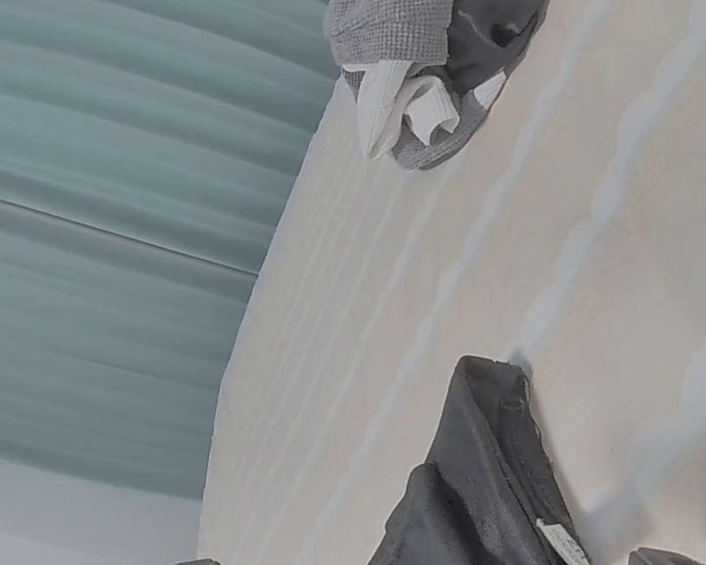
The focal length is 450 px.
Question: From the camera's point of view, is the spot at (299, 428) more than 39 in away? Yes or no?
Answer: no

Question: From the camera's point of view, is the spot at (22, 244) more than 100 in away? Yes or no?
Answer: no

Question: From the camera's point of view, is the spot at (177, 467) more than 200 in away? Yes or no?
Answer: no

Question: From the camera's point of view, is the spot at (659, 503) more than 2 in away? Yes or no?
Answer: yes

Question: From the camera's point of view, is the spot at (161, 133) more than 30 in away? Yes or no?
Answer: yes

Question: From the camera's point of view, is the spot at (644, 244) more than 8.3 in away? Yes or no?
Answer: no

